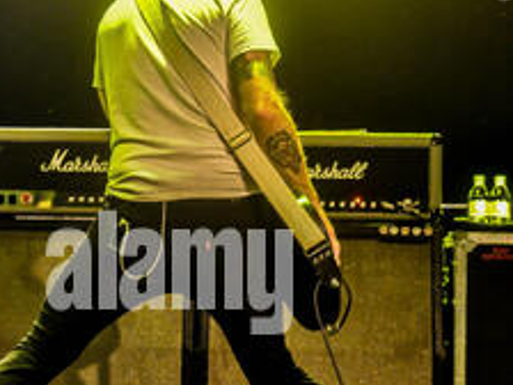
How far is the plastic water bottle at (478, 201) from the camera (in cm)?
593.2
